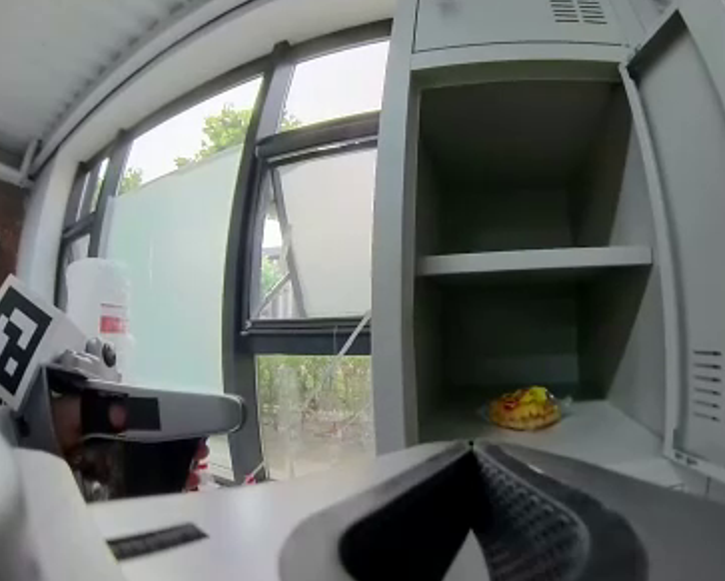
How far does point 692,422 lie from the point of view of this shot? [millimeters]
140
How far does point 478,74 lie from the point of view of this shot? [millimeters]
285
How far does point 438,146 lie from the point of view of this shot? [millimeters]
492
